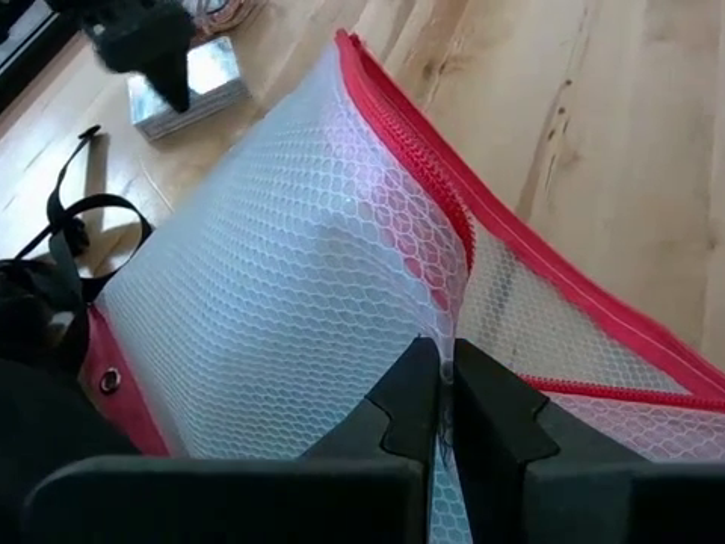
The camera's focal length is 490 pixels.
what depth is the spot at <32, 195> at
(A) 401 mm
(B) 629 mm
(A)
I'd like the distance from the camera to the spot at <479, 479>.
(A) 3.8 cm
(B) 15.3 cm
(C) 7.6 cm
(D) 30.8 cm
(C)
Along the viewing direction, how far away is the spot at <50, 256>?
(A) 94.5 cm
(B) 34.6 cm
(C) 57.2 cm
(B)
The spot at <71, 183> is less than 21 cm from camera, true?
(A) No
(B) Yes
(A)
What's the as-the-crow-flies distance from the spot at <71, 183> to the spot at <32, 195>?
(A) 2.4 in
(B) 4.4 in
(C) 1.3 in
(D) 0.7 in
(C)
